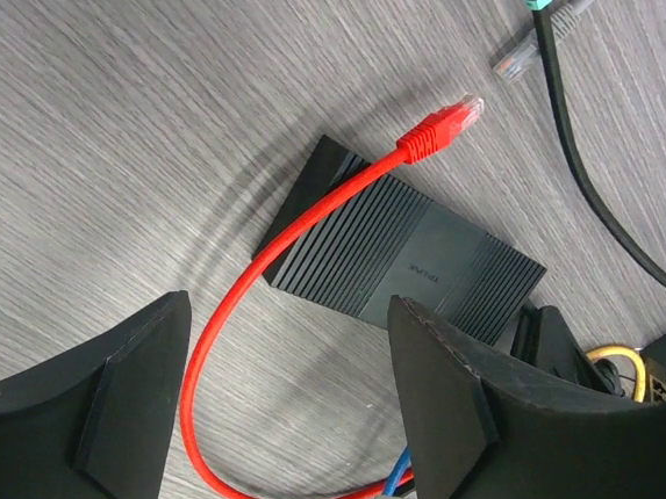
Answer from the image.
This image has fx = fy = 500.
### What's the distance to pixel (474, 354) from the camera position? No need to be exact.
0.10 metres

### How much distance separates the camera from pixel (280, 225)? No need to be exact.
0.22 metres

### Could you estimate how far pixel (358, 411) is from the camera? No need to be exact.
0.30 metres

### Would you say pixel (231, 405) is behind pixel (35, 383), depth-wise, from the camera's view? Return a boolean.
true

